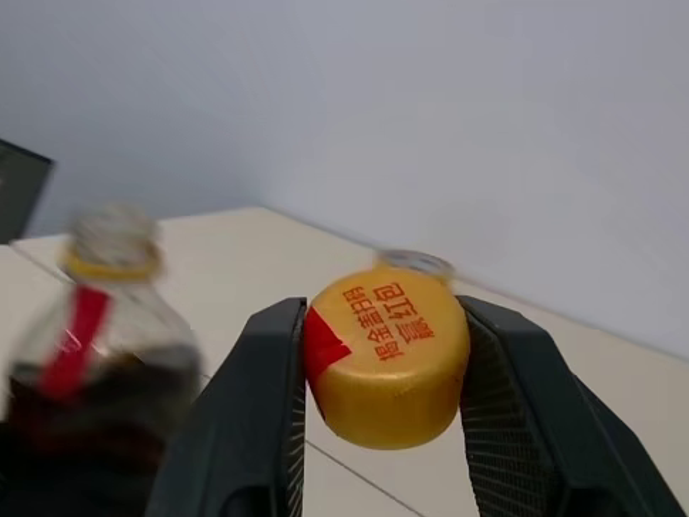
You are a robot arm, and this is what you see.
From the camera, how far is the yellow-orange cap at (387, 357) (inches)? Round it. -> The depth of the yellow-orange cap at (387, 357) is 3 in.
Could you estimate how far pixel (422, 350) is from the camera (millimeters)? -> The camera is separated from pixel (422, 350) by 84 mm.
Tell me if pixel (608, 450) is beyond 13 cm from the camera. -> no
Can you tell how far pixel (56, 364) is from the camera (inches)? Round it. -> Pixel (56, 364) has a depth from the camera of 7 in.
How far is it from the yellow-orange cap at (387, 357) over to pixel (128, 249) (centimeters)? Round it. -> The distance from the yellow-orange cap at (387, 357) to pixel (128, 249) is 12 cm.
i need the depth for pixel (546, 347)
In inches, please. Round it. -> The camera sees pixel (546, 347) at a depth of 3 in.
